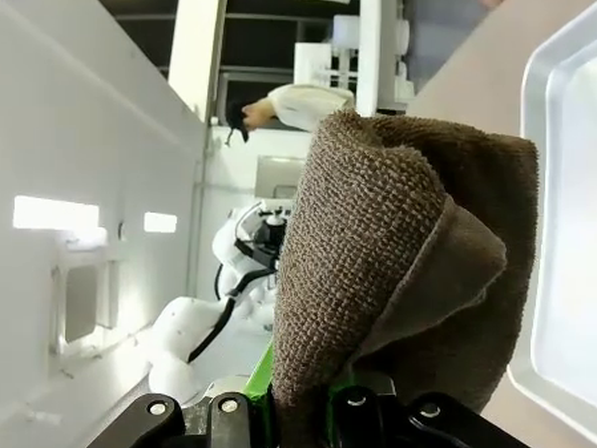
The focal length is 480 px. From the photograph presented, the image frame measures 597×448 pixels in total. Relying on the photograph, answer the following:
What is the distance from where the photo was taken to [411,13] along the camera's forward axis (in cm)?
415.5

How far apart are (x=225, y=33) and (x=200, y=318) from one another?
591.2cm

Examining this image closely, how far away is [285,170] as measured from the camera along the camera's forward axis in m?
6.211

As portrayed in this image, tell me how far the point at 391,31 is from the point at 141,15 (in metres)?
5.175

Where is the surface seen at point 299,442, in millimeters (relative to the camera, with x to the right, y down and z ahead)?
(1, 54, 112)

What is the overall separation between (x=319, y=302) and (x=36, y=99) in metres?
2.746

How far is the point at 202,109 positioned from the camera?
5978mm

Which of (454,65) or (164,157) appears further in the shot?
(164,157)

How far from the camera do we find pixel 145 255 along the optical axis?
4353 mm

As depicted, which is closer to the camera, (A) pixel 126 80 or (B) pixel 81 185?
(B) pixel 81 185

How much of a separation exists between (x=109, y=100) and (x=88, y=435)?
2493 millimetres

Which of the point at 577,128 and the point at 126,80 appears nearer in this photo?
the point at 577,128

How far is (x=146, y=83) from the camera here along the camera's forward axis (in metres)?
4.055

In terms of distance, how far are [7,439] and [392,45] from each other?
2731mm

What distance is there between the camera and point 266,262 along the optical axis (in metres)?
1.115

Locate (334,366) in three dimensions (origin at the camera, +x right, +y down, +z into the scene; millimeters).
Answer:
(8, 32, 107)

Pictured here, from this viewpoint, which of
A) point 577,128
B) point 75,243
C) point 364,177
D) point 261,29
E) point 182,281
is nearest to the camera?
point 364,177

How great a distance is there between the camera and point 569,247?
0.423 m

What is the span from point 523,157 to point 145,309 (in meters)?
4.617

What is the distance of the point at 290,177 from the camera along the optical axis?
20.416ft

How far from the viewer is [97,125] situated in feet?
10.431

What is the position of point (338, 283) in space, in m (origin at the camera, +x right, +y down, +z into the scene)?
(0.009, 0.013, 0.103)

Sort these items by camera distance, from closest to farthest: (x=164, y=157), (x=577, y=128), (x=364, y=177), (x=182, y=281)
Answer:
(x=364, y=177) → (x=577, y=128) → (x=164, y=157) → (x=182, y=281)
